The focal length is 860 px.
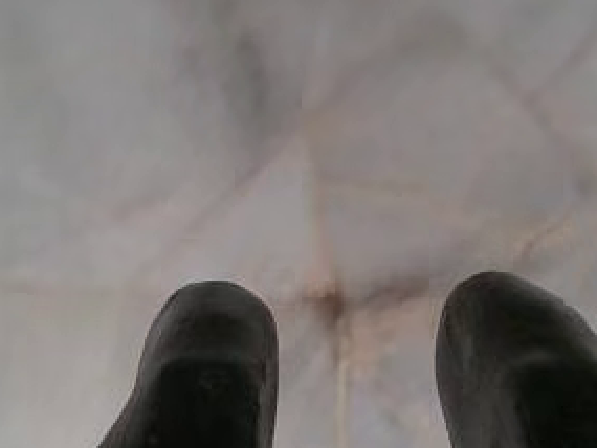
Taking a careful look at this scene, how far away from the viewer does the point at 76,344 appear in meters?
0.73

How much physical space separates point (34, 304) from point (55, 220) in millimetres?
77

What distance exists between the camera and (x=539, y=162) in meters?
0.67

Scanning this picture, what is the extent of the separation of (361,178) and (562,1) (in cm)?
21.5

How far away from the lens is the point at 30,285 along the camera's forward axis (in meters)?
0.76

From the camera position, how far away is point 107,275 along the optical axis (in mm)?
733

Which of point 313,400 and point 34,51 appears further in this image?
point 34,51

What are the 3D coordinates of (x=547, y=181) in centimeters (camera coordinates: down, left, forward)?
(-3.3, -19.5, 66.7)

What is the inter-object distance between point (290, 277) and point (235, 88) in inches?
6.66

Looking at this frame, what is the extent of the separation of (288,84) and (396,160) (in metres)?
0.11

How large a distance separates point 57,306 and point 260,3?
319 millimetres

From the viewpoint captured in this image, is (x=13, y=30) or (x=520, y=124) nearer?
(x=520, y=124)

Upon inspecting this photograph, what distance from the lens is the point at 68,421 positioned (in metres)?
0.73

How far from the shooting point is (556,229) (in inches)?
26.04

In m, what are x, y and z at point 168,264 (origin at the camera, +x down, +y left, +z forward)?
(0.035, 0.110, 0.718)

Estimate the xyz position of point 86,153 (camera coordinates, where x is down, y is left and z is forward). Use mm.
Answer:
(-62, 189, 764)

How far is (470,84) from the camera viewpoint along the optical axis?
689 millimetres

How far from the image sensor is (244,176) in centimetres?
71.2

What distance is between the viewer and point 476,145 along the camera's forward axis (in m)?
0.68

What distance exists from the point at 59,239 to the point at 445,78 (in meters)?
0.36
